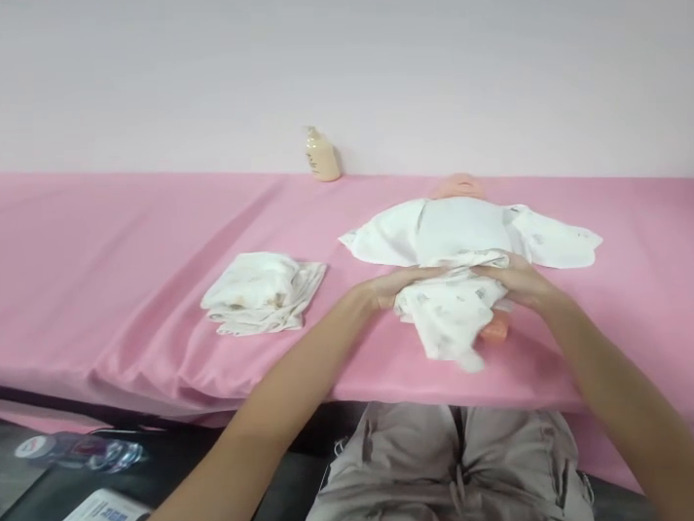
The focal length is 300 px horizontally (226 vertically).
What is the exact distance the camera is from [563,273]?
426 millimetres

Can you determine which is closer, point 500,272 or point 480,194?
point 500,272

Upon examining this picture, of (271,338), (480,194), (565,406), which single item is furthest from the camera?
(480,194)

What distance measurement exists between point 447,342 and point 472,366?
4.0cm

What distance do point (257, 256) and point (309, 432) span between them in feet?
2.68

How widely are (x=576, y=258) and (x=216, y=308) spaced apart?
0.56 metres

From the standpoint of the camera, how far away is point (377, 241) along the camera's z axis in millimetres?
562

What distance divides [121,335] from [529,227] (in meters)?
0.64

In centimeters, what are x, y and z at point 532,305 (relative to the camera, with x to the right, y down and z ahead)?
(22.0, 7.1, 31.7)

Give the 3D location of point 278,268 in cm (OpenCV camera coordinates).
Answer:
(-9.3, 1.8, 49.0)

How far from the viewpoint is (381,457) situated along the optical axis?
16.36 inches

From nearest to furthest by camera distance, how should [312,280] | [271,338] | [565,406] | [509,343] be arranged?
[565,406] < [509,343] < [271,338] < [312,280]

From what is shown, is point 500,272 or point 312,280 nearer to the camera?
point 500,272

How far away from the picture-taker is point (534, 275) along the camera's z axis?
1.050ft

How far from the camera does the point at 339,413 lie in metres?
0.91

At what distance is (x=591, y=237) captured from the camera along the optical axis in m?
0.46

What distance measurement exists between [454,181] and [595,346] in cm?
46.3

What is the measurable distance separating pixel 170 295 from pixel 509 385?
524 mm

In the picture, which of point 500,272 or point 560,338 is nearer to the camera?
point 560,338

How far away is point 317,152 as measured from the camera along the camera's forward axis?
880mm

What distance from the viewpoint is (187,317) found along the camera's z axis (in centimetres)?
50.4

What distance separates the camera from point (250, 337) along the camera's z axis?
0.44m

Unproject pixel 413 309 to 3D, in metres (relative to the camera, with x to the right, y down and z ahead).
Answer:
(0.077, 0.074, 0.340)
